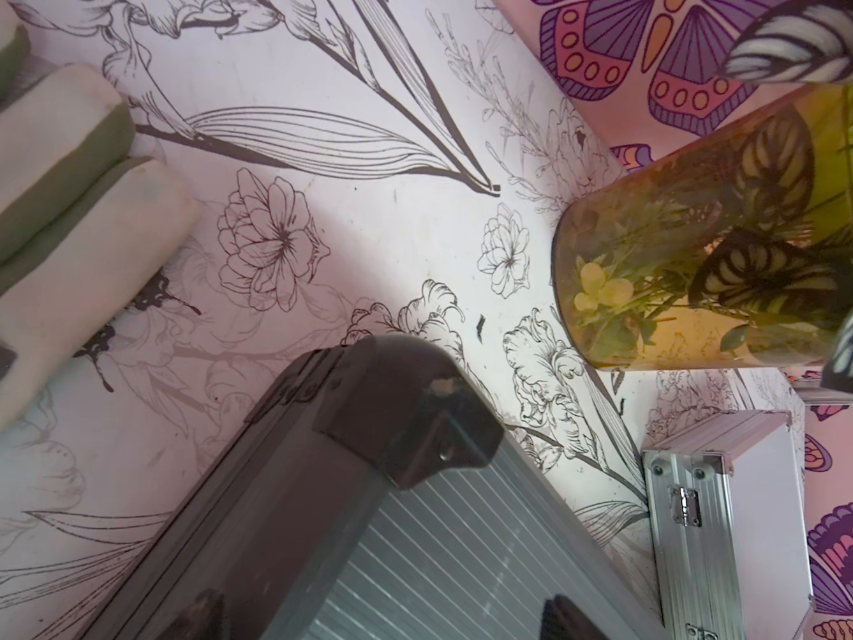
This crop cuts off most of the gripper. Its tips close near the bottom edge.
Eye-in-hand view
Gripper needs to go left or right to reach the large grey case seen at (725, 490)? right
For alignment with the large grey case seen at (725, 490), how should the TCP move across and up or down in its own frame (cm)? right: 27.8 cm; down: 15.2 cm
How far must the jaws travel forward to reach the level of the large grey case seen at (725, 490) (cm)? 21.3 cm
